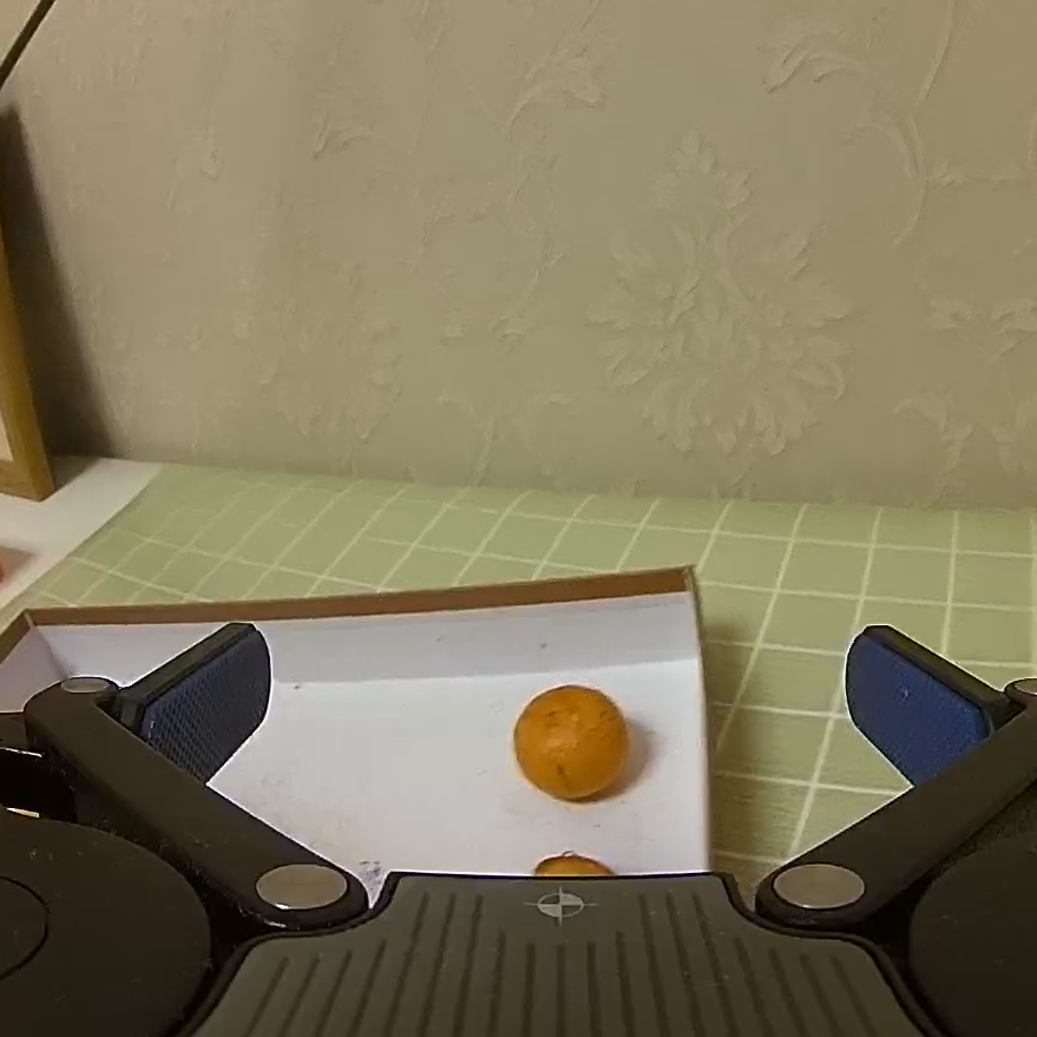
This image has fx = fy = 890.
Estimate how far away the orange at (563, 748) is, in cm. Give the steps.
Real span: about 4.1 cm
Opposite edges: (516, 764), (633, 725)
Span in the image = sqrt((633 - 516)^2 + (764 - 725)^2) = 123 px
Depth = focal length * real span / span in the image = 890 * 4.1 / 123 = 29.7 cm
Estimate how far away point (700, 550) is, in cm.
40.7
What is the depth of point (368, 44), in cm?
44.1
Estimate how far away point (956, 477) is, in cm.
41.4
